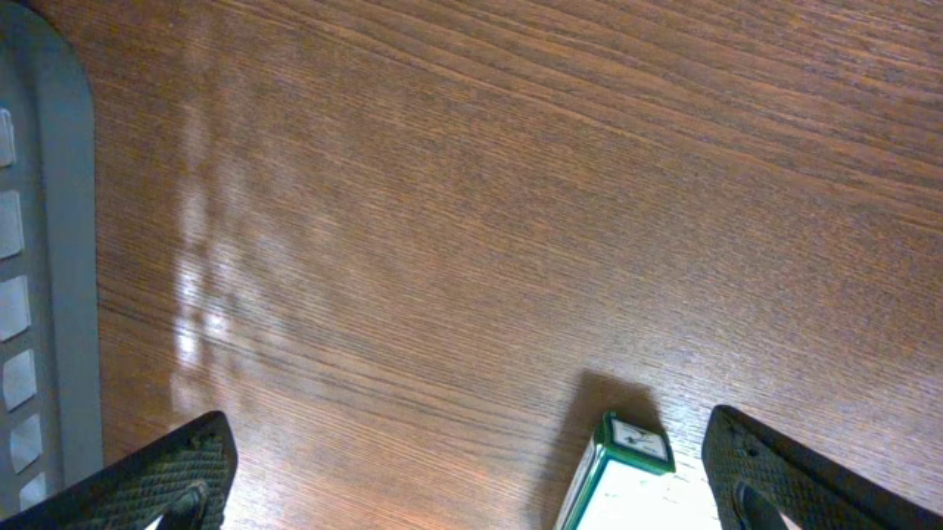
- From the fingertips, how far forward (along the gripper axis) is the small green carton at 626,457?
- About 0.074 meters.
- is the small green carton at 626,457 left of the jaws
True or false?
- False.
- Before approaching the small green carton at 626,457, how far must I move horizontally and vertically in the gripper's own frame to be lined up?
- Right 0.065 meters / down 0.088 meters.
